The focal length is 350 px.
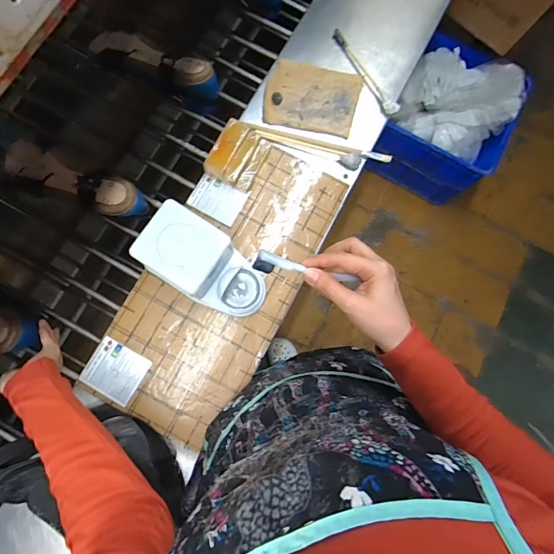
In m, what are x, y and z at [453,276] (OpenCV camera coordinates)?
(0.760, -0.008, 1.559)

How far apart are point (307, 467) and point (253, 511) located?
40mm

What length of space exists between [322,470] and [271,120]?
1.895 feet

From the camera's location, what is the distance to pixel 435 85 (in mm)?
1190

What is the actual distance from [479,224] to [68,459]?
5.510 feet

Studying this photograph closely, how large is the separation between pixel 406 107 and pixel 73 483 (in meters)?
1.380

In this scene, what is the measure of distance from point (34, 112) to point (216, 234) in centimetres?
99.8

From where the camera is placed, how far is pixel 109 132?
1.159 m

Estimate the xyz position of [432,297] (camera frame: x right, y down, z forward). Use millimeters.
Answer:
(661, 82, 1537)

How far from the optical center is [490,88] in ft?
4.015

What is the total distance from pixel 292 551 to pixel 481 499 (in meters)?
0.105

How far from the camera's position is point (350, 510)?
201 millimetres

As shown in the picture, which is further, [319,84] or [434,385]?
[319,84]

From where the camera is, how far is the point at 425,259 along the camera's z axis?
5.052 feet

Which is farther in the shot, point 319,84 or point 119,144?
point 119,144

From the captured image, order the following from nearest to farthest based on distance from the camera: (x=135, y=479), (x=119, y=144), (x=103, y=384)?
(x=135, y=479) < (x=103, y=384) < (x=119, y=144)

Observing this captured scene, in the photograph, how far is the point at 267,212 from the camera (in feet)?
1.969

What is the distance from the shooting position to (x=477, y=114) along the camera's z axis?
3.832 ft

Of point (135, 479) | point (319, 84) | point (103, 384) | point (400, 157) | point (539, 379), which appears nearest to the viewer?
point (135, 479)

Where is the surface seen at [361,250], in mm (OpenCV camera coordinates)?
(88, -29, 374)

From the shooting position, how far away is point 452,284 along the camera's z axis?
5.110 feet

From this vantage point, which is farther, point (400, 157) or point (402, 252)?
point (402, 252)

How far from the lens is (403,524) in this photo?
19.1cm
